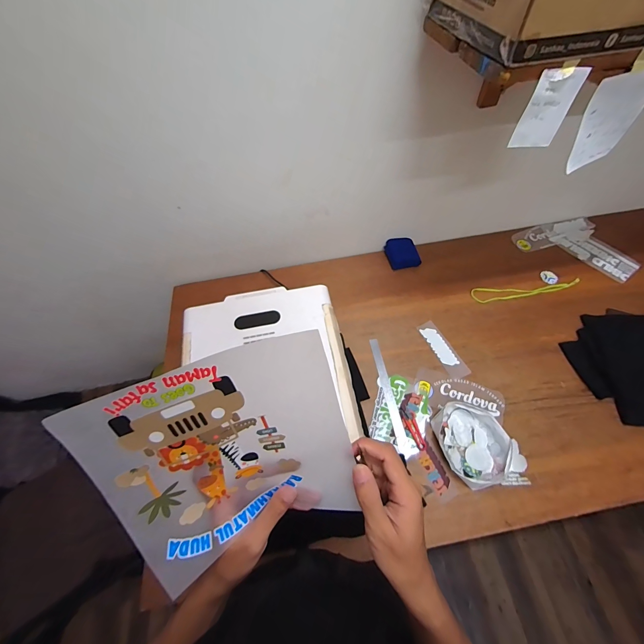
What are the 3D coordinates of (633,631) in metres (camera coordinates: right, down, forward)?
(1.194, 1.187, 1.135)

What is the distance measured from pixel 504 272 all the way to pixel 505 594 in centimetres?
127.3

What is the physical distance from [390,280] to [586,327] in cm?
62.2

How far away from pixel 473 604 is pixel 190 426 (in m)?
1.590

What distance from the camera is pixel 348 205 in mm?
1022

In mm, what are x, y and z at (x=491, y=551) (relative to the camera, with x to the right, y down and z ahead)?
(718, 973, 1252)

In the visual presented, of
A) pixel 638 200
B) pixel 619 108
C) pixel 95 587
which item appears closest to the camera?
pixel 619 108

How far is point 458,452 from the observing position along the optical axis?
752mm

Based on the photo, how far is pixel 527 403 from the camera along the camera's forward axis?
2.705ft

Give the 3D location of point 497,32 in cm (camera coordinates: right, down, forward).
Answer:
(24.8, -40.9, 41.8)

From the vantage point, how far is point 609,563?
1271mm

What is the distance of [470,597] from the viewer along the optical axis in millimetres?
1207

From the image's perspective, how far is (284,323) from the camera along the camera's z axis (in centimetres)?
78.5

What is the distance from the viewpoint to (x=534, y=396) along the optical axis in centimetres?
83.0

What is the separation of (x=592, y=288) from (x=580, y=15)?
0.905 metres

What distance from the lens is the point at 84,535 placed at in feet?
2.752

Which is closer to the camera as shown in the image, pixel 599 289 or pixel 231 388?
pixel 231 388

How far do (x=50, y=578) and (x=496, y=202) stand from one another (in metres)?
1.783

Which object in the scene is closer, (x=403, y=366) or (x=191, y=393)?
(x=191, y=393)

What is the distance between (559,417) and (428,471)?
393 mm

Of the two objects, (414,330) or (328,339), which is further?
(414,330)

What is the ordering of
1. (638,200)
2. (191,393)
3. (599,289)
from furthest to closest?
(638,200)
(599,289)
(191,393)

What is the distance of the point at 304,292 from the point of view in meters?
0.840
